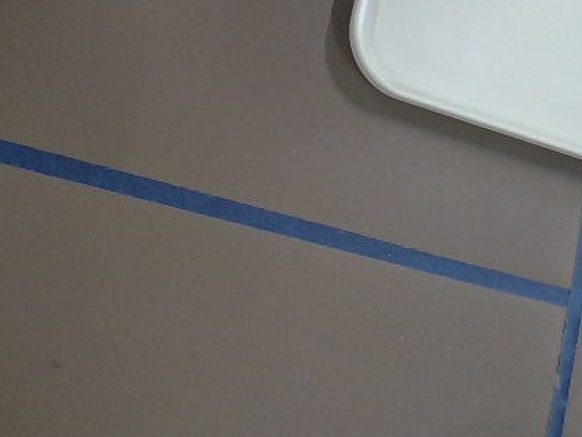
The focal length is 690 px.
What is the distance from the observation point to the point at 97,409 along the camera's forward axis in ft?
0.978

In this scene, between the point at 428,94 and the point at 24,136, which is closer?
the point at 24,136

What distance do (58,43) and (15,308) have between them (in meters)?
0.115

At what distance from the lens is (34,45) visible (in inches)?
11.67

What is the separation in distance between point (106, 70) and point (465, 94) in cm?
17.9

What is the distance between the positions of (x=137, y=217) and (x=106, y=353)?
0.196ft

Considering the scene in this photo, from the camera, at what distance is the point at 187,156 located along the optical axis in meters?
0.314

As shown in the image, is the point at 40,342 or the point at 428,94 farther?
the point at 428,94

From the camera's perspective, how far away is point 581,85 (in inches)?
14.88

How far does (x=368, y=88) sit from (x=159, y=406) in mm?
180

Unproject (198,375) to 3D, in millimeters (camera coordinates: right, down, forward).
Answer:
(-42, 70, 312)

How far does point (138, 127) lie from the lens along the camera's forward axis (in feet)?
1.011

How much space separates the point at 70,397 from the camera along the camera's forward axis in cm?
29.5

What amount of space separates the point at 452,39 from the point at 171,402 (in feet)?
0.741

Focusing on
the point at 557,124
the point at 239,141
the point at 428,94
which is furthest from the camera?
the point at 557,124

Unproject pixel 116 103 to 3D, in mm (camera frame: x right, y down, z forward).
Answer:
(-77, -51, 306)

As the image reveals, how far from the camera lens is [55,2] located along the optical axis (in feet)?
0.983

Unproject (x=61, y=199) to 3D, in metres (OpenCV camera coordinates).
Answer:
(-0.099, -0.008, 0.297)

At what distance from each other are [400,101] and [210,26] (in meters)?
0.101

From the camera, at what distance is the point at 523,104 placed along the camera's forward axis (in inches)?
14.40

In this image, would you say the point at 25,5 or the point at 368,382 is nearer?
the point at 25,5

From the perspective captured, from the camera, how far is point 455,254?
0.353 m

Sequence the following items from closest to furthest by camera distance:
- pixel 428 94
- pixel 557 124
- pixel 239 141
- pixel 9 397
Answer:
pixel 9 397
pixel 239 141
pixel 428 94
pixel 557 124
